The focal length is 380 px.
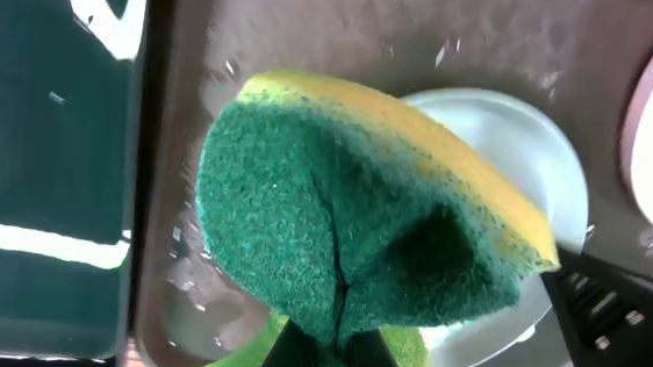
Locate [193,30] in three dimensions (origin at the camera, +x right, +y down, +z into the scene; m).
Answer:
(-0.061, -0.070, 0.175)

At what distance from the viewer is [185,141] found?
0.191m

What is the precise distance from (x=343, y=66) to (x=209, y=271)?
5.37 inches

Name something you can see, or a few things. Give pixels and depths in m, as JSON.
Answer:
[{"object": "plate", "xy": [531, 153], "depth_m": 0.224}, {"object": "sponge", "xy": [356, 222], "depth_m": 0.075}, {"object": "tray floor", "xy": [308, 37], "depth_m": 0.183}]

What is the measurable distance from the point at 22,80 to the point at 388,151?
184 mm

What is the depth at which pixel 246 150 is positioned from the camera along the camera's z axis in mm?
78

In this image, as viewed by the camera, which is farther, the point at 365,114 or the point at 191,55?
the point at 191,55

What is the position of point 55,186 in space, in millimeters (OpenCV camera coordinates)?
(-136, 2, 190)

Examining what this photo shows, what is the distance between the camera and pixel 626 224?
0.250 meters

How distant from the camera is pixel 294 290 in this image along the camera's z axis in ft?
0.258

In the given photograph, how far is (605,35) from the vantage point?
0.202 m

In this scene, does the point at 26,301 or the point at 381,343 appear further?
the point at 26,301

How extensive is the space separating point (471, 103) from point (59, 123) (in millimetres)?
205

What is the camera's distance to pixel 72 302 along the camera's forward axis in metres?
0.213

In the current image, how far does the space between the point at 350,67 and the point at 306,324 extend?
0.143m

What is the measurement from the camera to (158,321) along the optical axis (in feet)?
0.737

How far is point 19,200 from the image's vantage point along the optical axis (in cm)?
19.0

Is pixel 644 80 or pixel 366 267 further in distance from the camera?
pixel 644 80
